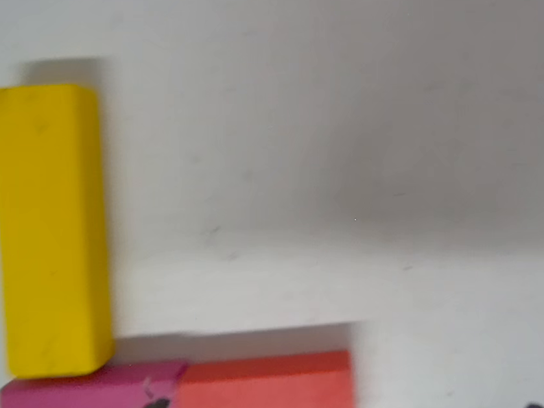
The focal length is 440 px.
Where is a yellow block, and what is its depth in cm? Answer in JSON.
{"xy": [47, 129], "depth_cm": 14.0}
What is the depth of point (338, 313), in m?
0.158
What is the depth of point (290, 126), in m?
0.154
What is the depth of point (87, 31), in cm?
15.1
